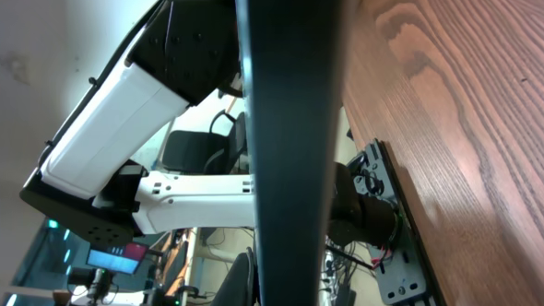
(1) Would you say pixel 124,94 sits under 0.3 m away from the camera? Yes or no?
Solution: Yes
(2) pixel 218,190 vs pixel 45,28, which is further away
Solution: Pixel 45,28
(3) From where this photo was taken, how far away is pixel 10,232?
Solution: Approx. 3.09 m
(4) Estimate how far from the lens pixel 224,110 is.
Solution: Approx. 2.93 m
(5) Which has the lower depth value, pixel 94,51 or pixel 394,132?
Solution: Pixel 394,132
(6) Can you estimate how far pixel 224,110 is from pixel 45,28?
Solution: Approx. 1.79 m
